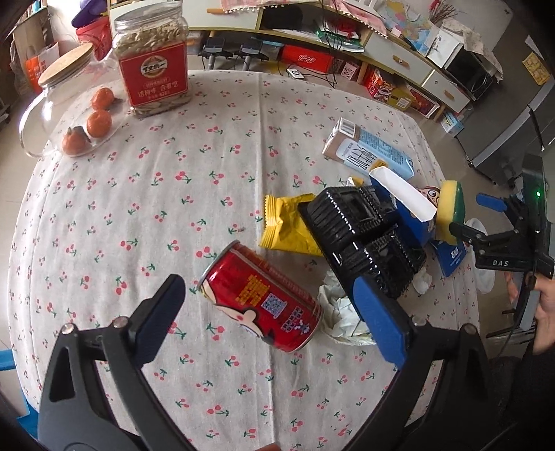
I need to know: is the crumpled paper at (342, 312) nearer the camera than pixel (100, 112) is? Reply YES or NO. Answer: YES.
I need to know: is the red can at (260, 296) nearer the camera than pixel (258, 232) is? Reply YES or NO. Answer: YES.
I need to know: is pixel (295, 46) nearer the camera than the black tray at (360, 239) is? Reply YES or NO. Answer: NO.
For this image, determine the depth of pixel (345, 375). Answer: 16.4 centimeters.
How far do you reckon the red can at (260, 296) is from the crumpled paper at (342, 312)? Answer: 7.0 centimeters.
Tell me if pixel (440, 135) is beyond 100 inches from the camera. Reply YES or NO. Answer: NO.
